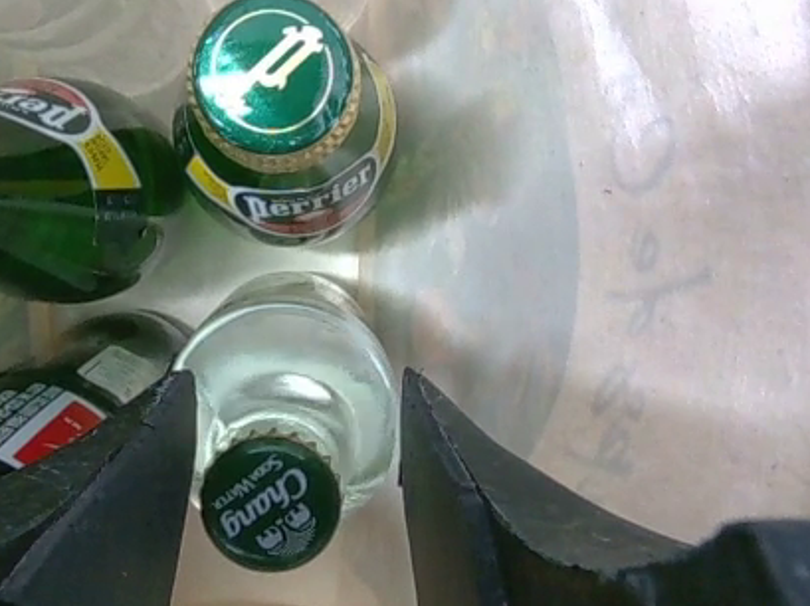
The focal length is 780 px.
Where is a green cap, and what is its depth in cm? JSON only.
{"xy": [270, 490], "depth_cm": 14.8}
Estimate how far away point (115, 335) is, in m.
0.246
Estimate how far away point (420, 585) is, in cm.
11.5
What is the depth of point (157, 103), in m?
0.237
